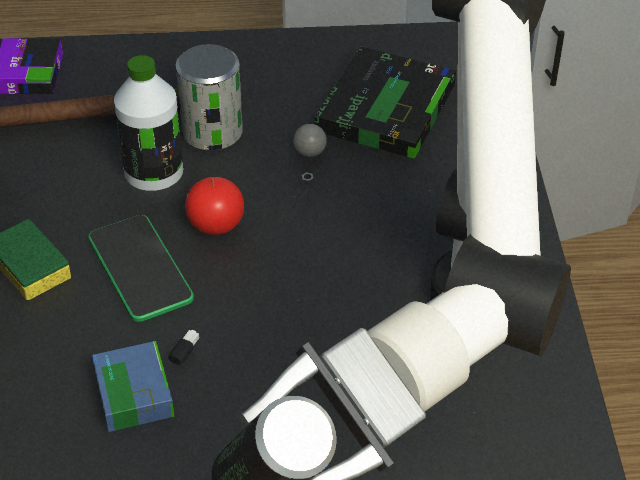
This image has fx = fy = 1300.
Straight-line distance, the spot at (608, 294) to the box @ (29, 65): 4.8 feet.
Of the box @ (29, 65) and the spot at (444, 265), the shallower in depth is the spot at (444, 265).
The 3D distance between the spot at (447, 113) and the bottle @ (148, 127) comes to 1.3 feet.
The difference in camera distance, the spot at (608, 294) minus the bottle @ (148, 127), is 4.0 feet.
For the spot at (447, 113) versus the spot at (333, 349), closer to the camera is the spot at (333, 349).
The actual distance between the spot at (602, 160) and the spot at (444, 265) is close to 4.4 feet.
